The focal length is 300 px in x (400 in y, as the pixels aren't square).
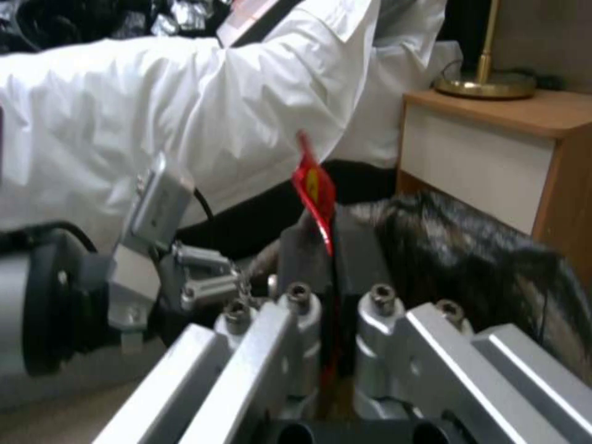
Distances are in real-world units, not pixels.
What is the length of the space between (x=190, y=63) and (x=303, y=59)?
22.9cm

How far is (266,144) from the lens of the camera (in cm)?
63.3

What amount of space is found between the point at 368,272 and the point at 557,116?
0.652 m

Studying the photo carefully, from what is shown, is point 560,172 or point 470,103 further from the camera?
point 470,103

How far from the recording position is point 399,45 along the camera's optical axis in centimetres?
76.2

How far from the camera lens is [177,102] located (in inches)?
22.80

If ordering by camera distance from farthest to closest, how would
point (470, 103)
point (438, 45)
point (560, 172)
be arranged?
point (438, 45) > point (470, 103) > point (560, 172)

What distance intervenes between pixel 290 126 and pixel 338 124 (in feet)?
0.352

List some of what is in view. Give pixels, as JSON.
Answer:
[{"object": "red wrapper", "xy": [316, 191]}]

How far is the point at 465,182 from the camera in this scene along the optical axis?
66.5 cm

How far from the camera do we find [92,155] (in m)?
0.536

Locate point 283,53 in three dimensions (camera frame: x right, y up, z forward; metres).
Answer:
(-0.027, 0.268, 0.634)

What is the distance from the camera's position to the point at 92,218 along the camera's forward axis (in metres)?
0.542

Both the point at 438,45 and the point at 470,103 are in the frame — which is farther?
the point at 438,45

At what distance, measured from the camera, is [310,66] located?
2.049 ft

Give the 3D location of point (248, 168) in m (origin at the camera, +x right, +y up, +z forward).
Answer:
(-0.101, 0.086, 0.632)

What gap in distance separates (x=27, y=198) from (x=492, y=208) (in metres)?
0.873

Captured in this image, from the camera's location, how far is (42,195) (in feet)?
1.689
